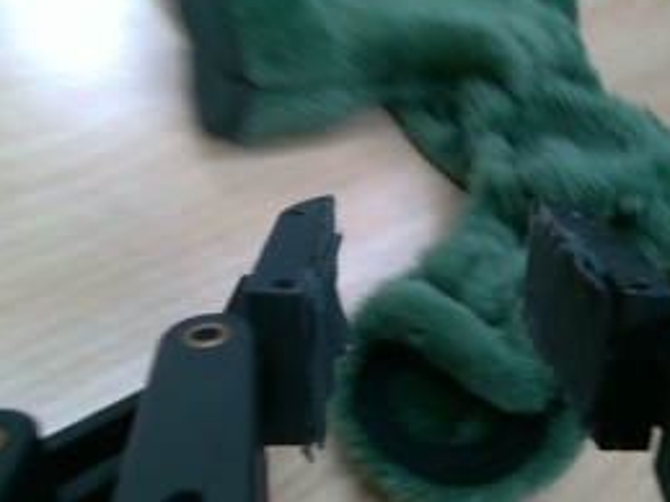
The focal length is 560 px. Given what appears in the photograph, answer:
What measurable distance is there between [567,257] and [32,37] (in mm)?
175

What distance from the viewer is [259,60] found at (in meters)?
0.164

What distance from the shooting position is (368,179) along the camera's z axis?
0.177 meters

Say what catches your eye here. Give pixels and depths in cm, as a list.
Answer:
- black-lined cuff [451, 417]: 13.2 cm

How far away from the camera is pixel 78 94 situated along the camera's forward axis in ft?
0.561

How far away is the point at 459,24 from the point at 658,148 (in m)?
0.074

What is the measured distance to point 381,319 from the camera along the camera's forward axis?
0.129 metres

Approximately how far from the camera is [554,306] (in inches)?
3.54

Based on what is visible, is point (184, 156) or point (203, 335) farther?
point (184, 156)

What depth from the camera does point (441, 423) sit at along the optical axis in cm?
13.1

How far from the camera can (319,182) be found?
0.564 feet

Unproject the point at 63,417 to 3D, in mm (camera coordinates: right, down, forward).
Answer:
(-56, 35, 121)

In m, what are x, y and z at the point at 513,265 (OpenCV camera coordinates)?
(0.046, 0.004, 0.141)

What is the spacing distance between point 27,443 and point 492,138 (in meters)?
0.146

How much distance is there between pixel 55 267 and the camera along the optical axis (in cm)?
13.9

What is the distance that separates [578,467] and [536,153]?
0.086m

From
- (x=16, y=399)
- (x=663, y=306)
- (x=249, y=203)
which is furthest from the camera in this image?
(x=249, y=203)

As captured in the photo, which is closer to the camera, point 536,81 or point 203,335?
point 203,335
